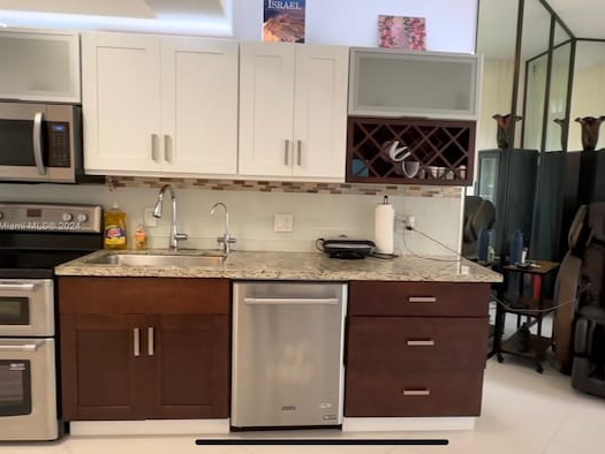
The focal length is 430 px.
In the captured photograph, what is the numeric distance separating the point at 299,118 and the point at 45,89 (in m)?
1.33

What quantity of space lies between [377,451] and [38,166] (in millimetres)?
2233

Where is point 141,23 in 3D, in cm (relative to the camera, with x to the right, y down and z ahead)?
(-95, -120, 251)

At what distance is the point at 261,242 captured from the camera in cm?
267

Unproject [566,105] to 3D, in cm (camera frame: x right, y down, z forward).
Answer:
(265, -122, 427)

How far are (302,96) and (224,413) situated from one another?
1.71 m

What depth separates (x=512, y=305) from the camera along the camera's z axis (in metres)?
3.18

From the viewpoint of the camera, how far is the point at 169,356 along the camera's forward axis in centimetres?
208

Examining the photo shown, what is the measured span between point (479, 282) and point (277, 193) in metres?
1.27

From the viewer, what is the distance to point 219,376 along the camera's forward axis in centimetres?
211

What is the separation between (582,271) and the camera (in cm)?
300

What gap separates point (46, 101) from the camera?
2.22 metres

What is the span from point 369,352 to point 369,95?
1374 mm

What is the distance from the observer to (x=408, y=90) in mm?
2366

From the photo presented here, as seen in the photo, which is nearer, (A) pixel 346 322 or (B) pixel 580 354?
(A) pixel 346 322

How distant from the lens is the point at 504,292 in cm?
338

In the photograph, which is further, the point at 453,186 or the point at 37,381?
the point at 453,186

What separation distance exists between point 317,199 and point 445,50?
1.25m

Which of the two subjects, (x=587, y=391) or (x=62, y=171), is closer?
(x=62, y=171)

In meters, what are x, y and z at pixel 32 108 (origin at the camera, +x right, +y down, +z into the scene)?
(-1.37, -0.60, 2.16)

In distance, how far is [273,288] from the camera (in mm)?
2064
